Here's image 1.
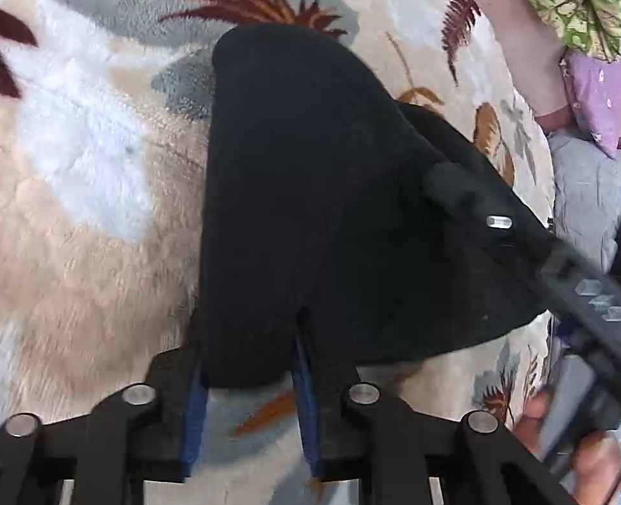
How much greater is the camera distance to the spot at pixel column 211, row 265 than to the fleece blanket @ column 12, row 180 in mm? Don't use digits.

Thirty-five millimetres.

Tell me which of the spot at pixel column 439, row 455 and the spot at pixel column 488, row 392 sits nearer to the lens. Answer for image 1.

The spot at pixel column 439, row 455.

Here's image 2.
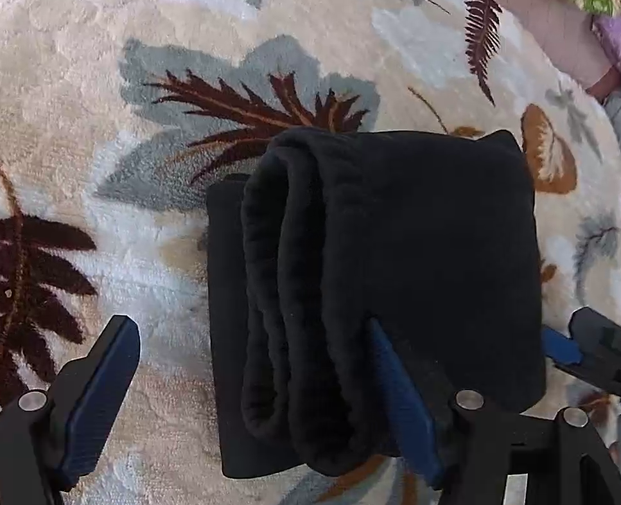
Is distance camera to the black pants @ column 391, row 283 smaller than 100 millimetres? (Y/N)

N.

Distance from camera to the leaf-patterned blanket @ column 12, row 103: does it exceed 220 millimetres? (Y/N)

N.

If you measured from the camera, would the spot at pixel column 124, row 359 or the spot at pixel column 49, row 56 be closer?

The spot at pixel column 124, row 359.

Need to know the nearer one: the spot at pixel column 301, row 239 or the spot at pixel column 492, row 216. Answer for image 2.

The spot at pixel column 301, row 239.

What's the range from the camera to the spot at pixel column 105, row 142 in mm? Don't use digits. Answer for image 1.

Ninety-seven millimetres.

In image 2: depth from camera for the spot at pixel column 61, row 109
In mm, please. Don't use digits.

One hundred thirty-one millimetres.

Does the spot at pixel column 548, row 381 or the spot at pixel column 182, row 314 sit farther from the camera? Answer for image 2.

The spot at pixel column 548, row 381.

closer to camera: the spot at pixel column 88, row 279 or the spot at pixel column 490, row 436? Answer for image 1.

The spot at pixel column 490, row 436.

